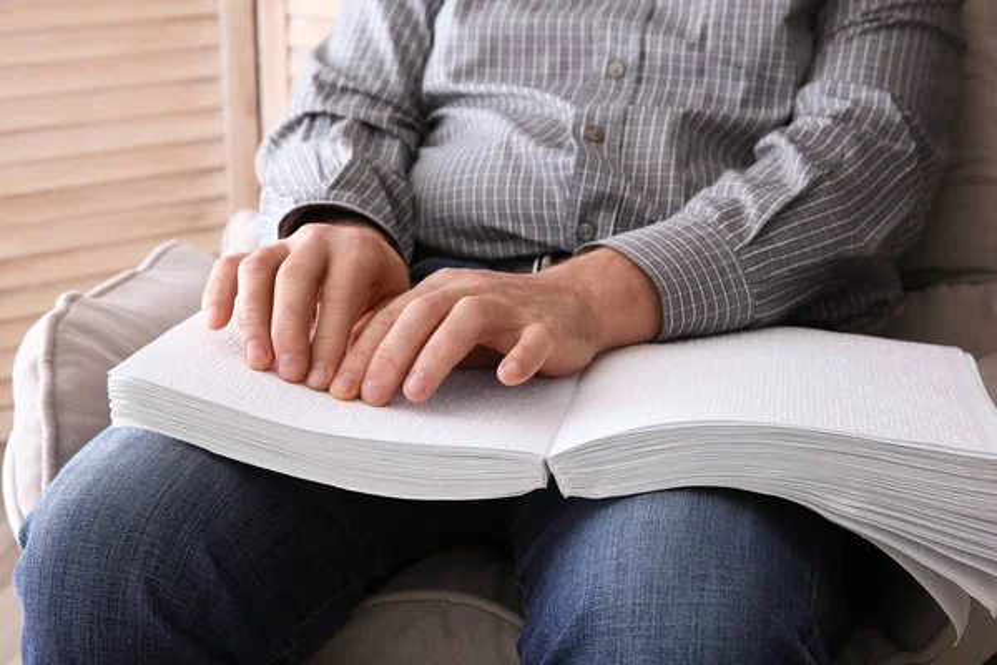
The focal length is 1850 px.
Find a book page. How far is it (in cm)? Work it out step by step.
Position in the image: (321, 413)
Endpoints: (122, 363), (557, 429)
Apparent span = √((557 - 122)² + (429 - 363)²) = 440 px
Real span ≈ 22.9 cm
Distance = focal length · real span / apparent span = 1850 · 22.9 / 440 = 96.3 cm
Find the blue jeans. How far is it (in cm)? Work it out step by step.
Position in the image: (334, 549)
Endpoints: (22, 556), (839, 582)
Apparent span = √((839 - 22)² + (582 - 556)²) = 817 px
Real span ≈ 42.4 cm
Distance = focal length · real span / apparent span = 1850 · 42.4 / 817 = 96.0 cm
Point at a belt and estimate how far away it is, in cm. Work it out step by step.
Position in the image: (496, 265)
Endpoints: (412, 260), (570, 256)
Apparent span = √((570 - 412)² + (260 - 256)²) = 158 px
Real span ≈ 10.8 cm
Distance = focal length · real span / apparent span = 1850 · 10.8 / 158 = 126.5 cm
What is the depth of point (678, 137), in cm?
125.2
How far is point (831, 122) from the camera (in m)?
1.212
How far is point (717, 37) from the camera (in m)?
1.277
